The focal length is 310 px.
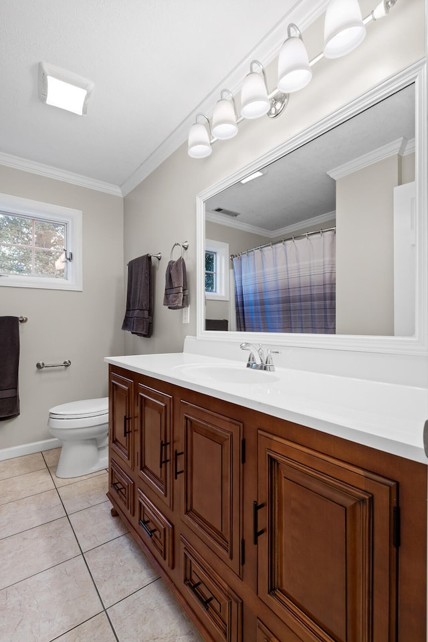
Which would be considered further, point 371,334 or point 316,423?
point 371,334

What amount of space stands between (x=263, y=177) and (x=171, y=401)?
3.74 ft

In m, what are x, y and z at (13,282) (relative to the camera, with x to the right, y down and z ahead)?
(-1.60, -0.31, 2.43)

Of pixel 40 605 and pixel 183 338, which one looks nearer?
pixel 40 605

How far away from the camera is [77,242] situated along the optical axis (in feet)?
8.95

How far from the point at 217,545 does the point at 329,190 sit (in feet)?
4.25

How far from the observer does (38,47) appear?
146 centimetres

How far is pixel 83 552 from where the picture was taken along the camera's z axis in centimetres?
145

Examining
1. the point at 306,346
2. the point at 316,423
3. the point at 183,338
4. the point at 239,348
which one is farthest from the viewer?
the point at 183,338

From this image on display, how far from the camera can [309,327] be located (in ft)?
4.21

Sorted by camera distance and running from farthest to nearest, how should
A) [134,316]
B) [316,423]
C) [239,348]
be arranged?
[134,316] > [239,348] > [316,423]

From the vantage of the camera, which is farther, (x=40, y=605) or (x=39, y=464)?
(x=39, y=464)

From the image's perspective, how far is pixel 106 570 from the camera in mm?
1339

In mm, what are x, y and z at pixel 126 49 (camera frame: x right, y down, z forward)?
(-419, -1306, 1472)

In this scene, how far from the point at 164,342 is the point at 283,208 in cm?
132

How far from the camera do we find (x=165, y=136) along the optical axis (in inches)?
84.7

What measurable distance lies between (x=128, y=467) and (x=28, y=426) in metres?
1.51

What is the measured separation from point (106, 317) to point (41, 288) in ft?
1.97

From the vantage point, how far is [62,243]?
274cm

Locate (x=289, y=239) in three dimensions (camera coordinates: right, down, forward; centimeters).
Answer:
(34, -37, 139)

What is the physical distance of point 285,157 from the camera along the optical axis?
54.3 inches

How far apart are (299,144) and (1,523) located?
241 centimetres

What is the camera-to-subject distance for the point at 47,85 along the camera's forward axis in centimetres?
164
